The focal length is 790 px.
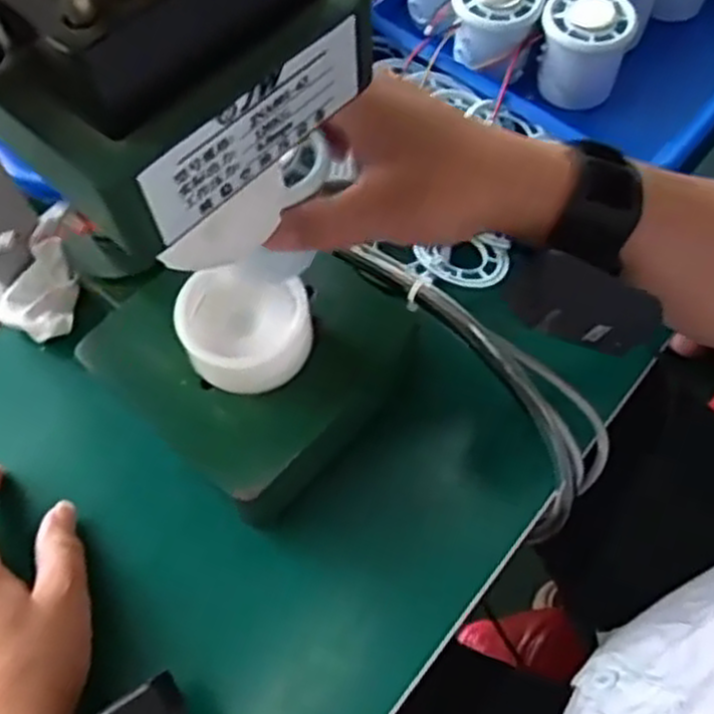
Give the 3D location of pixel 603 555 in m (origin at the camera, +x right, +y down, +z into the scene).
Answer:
(0.189, 0.151, 0.602)

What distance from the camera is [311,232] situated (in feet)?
1.008

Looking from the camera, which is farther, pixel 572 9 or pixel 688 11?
pixel 688 11

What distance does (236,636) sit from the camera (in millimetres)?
419

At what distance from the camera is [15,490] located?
41.9 cm

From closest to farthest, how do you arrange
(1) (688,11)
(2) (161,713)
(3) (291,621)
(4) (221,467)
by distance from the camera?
(2) (161,713) → (4) (221,467) → (3) (291,621) → (1) (688,11)

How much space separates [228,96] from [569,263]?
0.586 feet

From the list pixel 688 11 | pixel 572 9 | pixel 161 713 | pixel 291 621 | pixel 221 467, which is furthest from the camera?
pixel 688 11

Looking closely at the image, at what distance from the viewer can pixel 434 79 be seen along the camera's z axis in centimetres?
51.0

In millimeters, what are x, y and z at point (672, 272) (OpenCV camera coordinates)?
(155, -42, 380)

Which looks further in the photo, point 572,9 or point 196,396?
point 572,9

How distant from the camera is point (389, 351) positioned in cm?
40.0

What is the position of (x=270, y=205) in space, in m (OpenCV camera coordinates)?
(-0.032, -0.058, 0.295)

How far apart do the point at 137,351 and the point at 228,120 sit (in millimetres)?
207

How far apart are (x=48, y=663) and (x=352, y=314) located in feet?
0.686

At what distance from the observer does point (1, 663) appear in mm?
318

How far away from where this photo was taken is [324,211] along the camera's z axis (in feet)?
0.999

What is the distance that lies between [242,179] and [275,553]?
0.274 meters

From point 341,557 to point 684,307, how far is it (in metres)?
0.228

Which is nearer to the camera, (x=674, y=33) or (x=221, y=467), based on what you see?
(x=221, y=467)

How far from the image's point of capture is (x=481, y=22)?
0.483m

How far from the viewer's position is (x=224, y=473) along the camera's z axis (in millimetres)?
362

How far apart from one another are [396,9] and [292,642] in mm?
421
